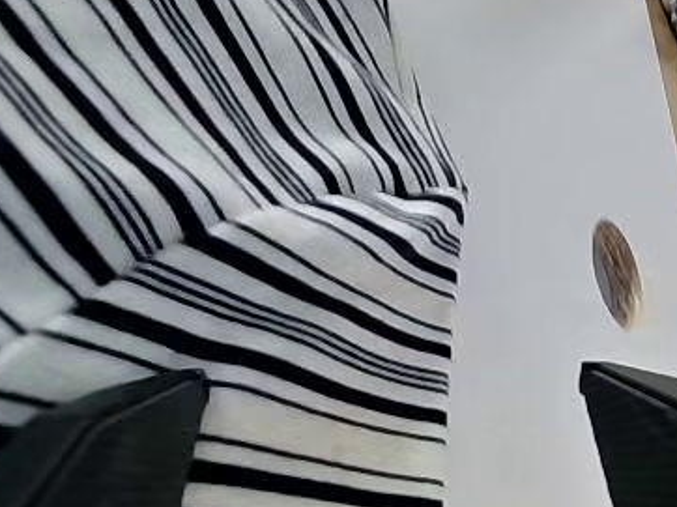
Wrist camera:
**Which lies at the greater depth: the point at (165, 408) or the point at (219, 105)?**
point at (219, 105)

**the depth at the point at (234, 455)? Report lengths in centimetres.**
10.5

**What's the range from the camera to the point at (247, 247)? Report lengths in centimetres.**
11.6

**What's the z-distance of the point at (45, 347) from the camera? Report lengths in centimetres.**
9.3

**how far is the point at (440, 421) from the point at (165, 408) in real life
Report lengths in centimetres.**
7.7

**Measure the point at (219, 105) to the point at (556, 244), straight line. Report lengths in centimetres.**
14.0

